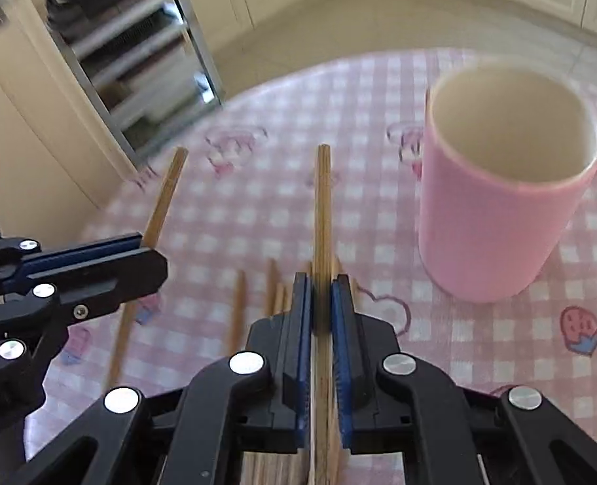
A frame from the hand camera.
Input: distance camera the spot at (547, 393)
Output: 17.7 cm.
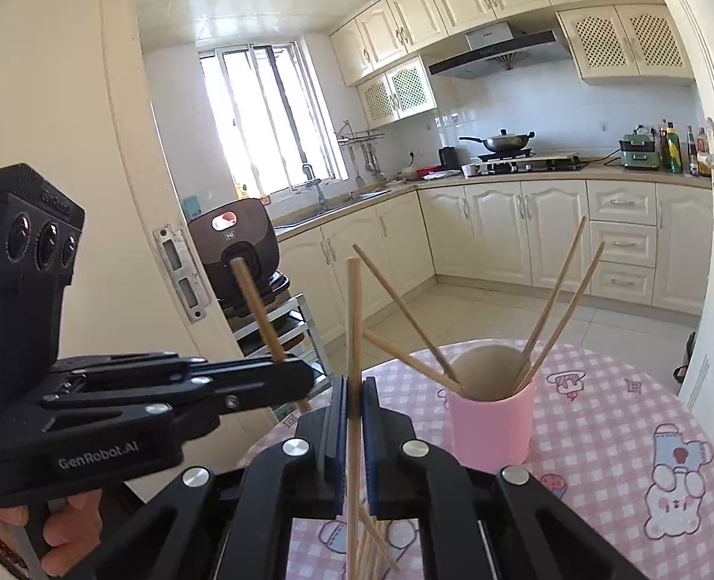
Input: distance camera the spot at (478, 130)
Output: 211.1 cm.
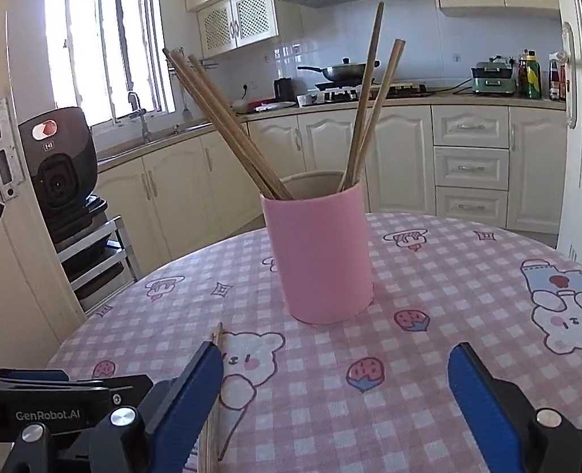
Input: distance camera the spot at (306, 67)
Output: 220.1 cm.
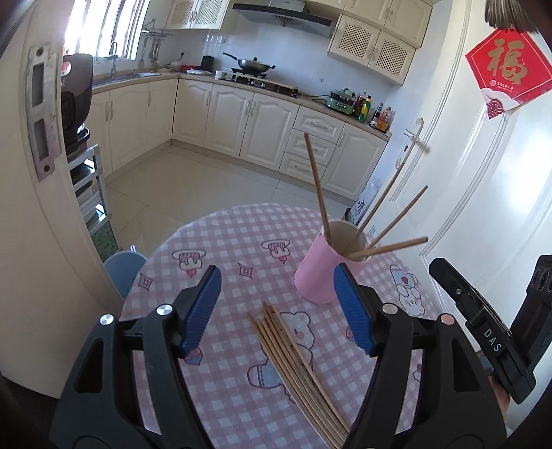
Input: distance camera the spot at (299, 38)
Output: 162.5 cm.
